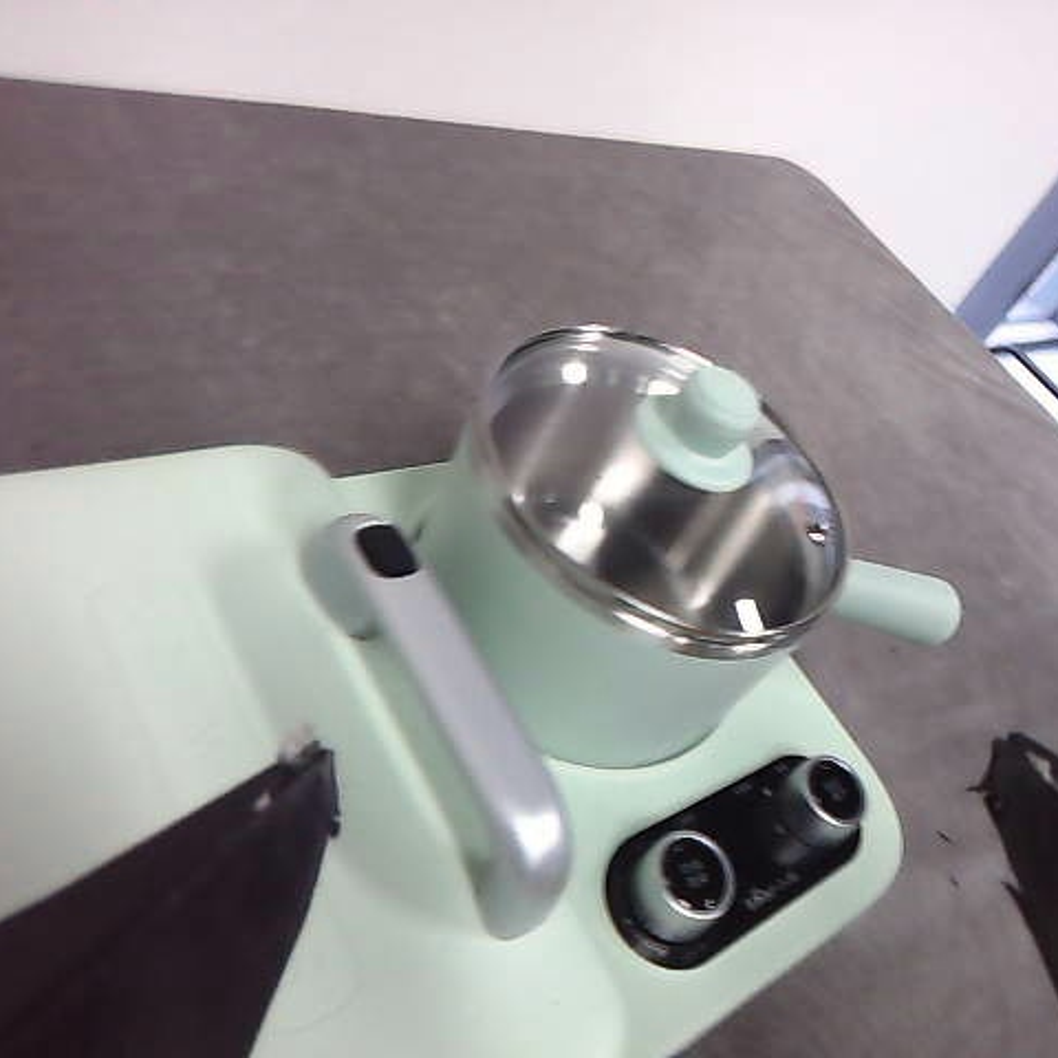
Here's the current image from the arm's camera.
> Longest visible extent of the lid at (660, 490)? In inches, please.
5.9in
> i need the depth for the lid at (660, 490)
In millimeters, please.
352mm
